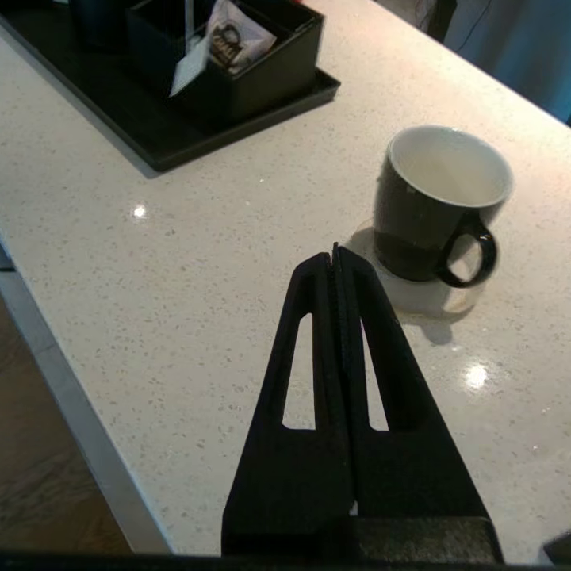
Q1. Actual length of the cup at <445, 183>, please. Use cm. No need to be exact. Spell it out.
A1. twelve centimetres

Q2. Quick check: width of the cup at <445, 183> in cm? No need to be exact. Spell it out.
A2. eight centimetres

Q3. Tell me the distance from the viewpoint to the tea bag. Use cm. No need to be exact. Spell it out.
A3. forty-seven centimetres

Q4. distance from camera to the cup at <445, 183> in cm? No need to be exact. Spell it out.
A4. forty-one centimetres

Q5. From where this photo was taken, how far away is the black organizer at <178, 128> in cm? No need to be exact. Spell it out.
A5. fifty centimetres

